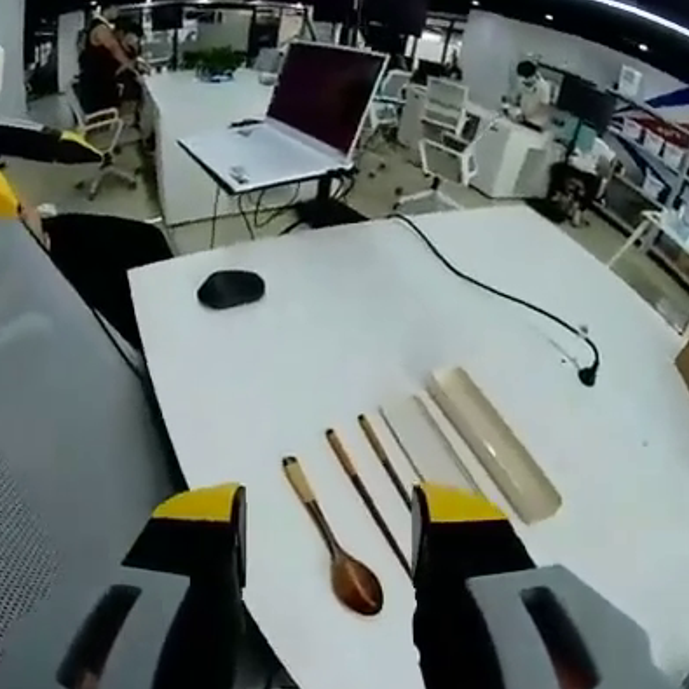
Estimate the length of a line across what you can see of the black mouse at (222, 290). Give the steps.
Actual span ≈ 9.6 cm
Endpoints: (199, 290), (264, 290)
Span in pixels = 264 - 199 = 65 px
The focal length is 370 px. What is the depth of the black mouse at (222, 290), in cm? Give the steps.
Depth = focal length × actual span / span in pixels = 370 × 9.6 / 65 = 54.6 cm
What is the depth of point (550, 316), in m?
0.577
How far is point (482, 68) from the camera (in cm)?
487.4
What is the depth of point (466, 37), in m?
4.637
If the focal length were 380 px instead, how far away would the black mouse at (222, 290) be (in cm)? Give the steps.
Depth = focal length × actual span / span in pixels = 380 × 9.6 / 65 = 56.1 cm
